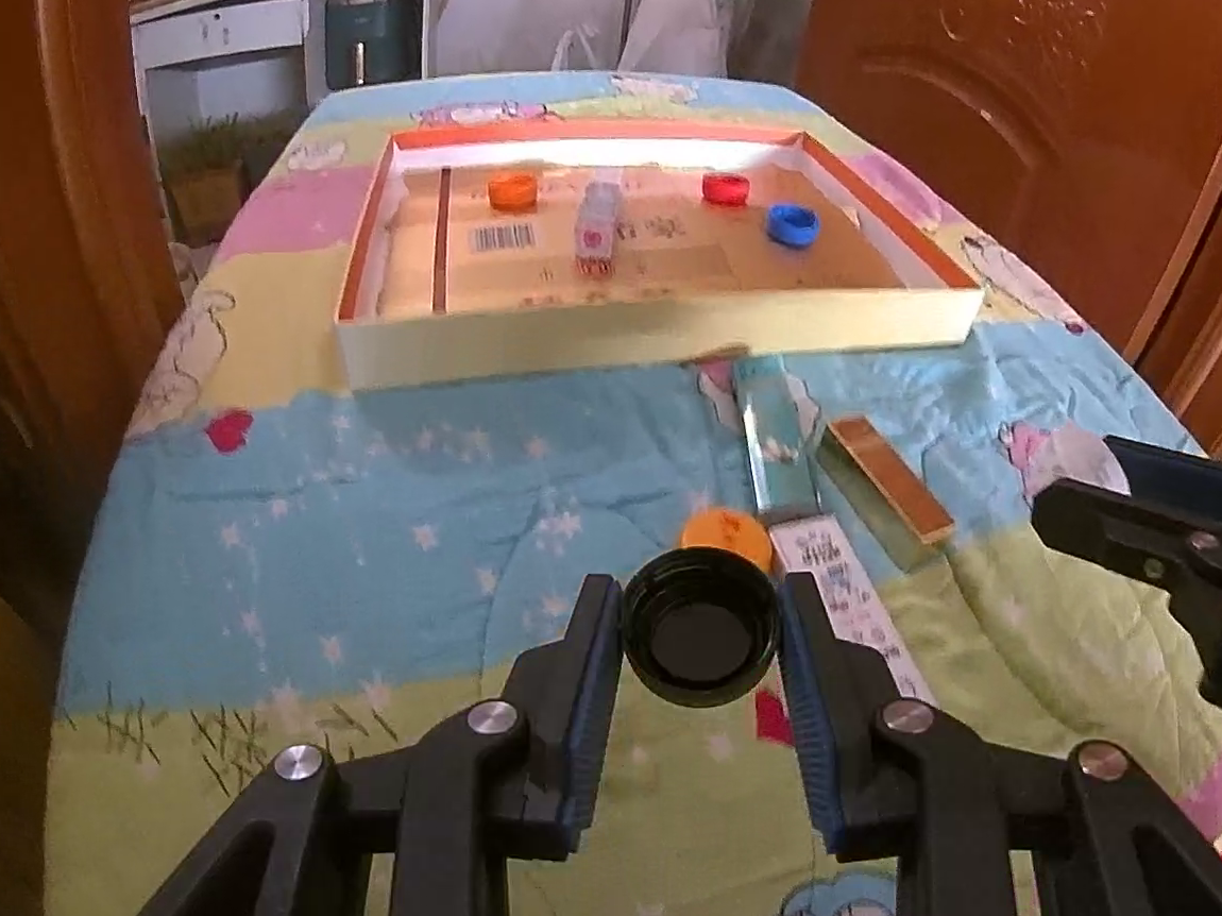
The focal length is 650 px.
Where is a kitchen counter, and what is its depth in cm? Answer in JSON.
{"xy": [285, 0], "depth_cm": 110.4}
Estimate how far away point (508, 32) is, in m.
1.752
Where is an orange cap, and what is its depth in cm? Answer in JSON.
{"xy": [511, 192], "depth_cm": 35.4}
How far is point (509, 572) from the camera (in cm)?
19.0
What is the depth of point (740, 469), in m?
0.236
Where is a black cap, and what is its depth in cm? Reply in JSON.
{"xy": [700, 642], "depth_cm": 11.9}
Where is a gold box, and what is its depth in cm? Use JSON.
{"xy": [885, 479], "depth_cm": 22.0}
